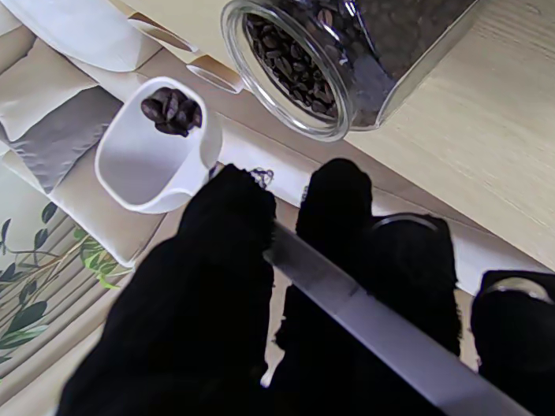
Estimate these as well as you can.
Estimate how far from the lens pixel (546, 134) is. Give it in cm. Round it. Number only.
31
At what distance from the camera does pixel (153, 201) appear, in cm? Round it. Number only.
14
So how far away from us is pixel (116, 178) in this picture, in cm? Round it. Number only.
14
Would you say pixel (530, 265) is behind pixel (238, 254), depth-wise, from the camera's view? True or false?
True.
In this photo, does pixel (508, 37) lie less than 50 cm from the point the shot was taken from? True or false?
True.
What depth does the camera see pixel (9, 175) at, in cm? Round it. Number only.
76
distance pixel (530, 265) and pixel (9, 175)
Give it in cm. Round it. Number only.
80
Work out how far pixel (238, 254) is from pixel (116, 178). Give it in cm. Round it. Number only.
8
